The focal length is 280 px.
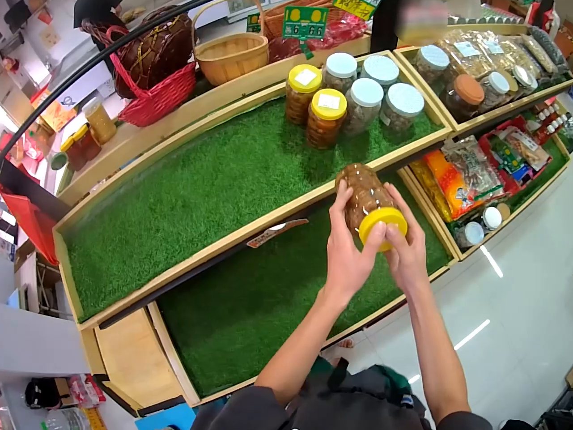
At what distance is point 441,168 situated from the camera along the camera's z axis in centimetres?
94.2

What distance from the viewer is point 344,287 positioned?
1.244 ft

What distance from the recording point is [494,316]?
4.745ft

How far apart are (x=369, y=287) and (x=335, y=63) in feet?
2.35

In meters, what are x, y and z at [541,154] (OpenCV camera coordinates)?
(1.168, -0.315, 0.850)

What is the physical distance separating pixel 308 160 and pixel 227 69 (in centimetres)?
37.1

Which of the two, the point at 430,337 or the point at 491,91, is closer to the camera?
the point at 430,337

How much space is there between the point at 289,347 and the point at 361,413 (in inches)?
6.49

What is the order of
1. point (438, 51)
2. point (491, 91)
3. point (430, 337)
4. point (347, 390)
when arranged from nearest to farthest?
point (430, 337)
point (347, 390)
point (491, 91)
point (438, 51)

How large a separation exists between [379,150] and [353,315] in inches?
22.56

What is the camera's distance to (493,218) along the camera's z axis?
0.83 metres

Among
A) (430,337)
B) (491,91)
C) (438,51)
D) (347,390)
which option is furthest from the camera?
(438,51)

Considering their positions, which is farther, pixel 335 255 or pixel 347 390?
pixel 347 390

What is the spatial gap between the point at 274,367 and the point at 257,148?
50.3 cm

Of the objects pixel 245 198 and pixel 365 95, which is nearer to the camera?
pixel 365 95

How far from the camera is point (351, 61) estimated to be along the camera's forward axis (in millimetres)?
546

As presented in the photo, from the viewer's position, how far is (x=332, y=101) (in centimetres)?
51.5

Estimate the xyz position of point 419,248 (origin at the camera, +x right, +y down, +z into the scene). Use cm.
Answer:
(20.0, 5.1, 38.2)

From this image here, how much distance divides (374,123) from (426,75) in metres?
0.26

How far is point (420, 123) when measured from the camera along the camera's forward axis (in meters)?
0.68

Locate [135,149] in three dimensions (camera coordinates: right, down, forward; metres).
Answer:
(-0.494, -0.214, 0.779)

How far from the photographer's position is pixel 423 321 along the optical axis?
370 mm

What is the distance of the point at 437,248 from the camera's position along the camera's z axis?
93.8 centimetres
